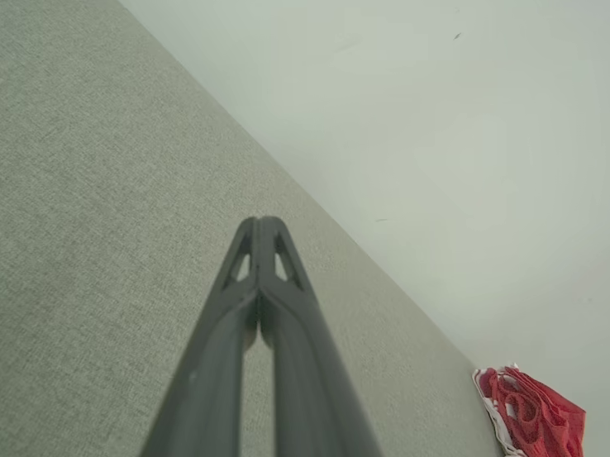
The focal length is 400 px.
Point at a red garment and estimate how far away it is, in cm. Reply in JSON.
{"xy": [542, 416], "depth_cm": 45.3}
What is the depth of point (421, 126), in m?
0.574
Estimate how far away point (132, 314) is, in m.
0.193
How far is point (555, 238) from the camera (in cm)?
65.7
